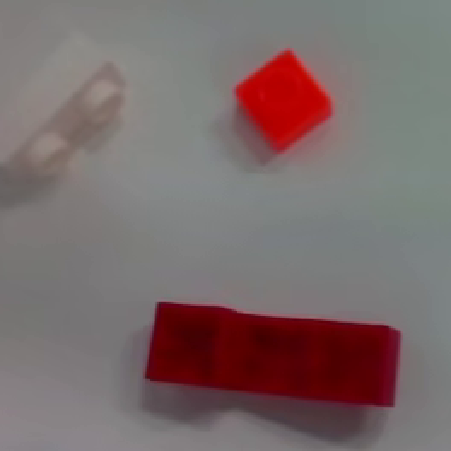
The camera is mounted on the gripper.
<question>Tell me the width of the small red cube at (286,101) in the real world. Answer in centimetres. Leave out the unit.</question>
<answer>1.6</answer>
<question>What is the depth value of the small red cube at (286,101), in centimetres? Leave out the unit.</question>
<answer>22.2</answer>
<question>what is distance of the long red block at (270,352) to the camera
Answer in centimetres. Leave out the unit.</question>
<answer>20.8</answer>
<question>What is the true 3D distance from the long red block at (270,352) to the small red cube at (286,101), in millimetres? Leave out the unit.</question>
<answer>53</answer>
